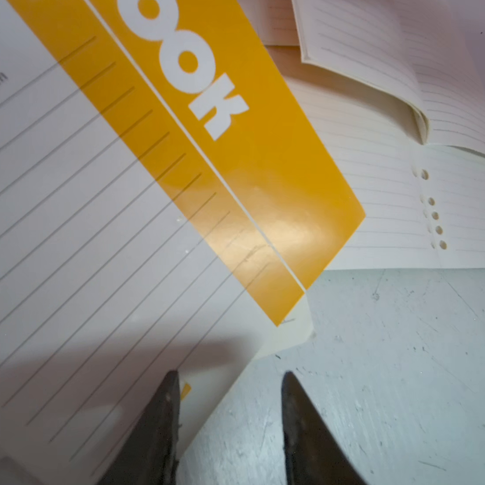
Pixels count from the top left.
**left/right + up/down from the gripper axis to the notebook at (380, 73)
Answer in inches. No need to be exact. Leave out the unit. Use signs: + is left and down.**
[-4, -3]

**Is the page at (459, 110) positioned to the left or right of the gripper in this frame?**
right

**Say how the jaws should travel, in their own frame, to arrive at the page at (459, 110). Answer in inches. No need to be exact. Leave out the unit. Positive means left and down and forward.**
[-8, -2, 9]

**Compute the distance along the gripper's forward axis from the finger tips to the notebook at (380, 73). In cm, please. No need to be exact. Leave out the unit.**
14

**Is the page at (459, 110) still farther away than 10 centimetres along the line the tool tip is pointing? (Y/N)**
Y

